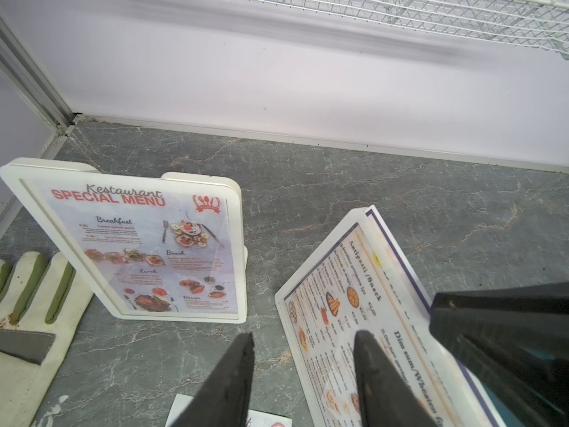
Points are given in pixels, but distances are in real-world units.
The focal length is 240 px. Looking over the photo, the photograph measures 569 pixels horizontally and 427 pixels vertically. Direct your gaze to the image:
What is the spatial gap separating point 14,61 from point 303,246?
1.834 feet

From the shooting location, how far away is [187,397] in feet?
0.966

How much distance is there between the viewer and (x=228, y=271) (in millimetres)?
255

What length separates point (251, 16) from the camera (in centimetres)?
36.6

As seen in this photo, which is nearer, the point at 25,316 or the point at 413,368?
the point at 413,368

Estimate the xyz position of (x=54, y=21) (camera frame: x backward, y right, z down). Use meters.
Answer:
(-0.392, -0.357, -0.280)

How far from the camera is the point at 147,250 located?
235mm

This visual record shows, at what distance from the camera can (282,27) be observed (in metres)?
0.373

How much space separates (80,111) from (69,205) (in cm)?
45.0

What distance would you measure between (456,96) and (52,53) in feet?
2.408

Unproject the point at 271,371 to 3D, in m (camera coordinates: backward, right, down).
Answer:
(-0.312, -0.015, 0.190)

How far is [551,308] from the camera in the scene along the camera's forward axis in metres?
0.081

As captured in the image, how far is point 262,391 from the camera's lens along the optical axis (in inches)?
11.87

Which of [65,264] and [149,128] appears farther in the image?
[149,128]

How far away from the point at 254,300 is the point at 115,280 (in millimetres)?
168

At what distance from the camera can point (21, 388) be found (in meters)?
0.286

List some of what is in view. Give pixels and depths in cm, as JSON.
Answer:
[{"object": "SPECIAL MENU sheet", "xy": [139, 251], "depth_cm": 23.6}]

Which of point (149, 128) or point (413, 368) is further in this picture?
point (149, 128)
